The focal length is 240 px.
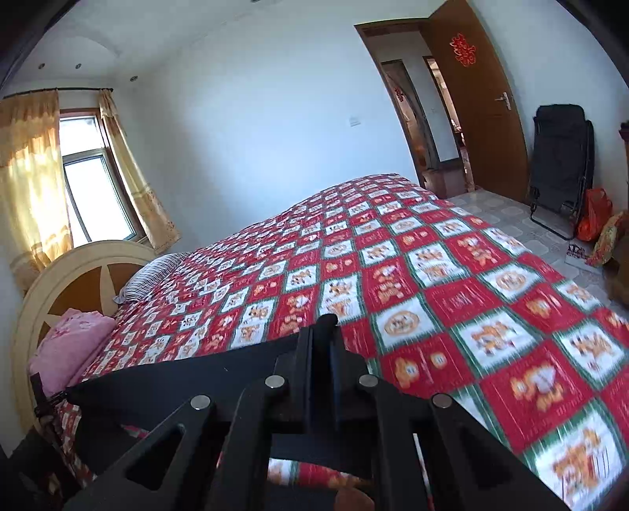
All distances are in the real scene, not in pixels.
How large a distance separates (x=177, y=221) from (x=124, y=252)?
3.604 ft

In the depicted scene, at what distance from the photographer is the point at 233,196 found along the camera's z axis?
2.338 meters

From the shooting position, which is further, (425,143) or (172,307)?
(425,143)

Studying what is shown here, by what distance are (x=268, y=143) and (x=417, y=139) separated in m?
2.622

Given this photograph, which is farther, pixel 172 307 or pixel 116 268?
pixel 116 268

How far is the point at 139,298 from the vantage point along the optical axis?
1.170m

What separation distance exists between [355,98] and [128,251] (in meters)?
2.394

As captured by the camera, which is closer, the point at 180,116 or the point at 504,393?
the point at 504,393

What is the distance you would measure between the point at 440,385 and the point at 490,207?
236.0 cm

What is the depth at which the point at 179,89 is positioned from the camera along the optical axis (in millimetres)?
1729

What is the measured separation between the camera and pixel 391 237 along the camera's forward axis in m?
0.588

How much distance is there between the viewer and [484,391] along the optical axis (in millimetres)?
167

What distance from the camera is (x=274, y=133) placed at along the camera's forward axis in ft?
6.701

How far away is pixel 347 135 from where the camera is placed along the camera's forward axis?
6.669 ft

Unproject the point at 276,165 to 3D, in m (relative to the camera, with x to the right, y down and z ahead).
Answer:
(-0.400, -1.031, 2.192)

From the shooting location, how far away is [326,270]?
0.578m

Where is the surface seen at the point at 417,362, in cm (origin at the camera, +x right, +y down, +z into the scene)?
(11.8, 10.9, 25.4)

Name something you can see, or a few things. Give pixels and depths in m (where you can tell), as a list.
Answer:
- orange bag (596, 214)
- open brown door (479, 102): 1.458 m
- black folded chair (558, 157)
- headboard (70, 282)
- pants (188, 374)
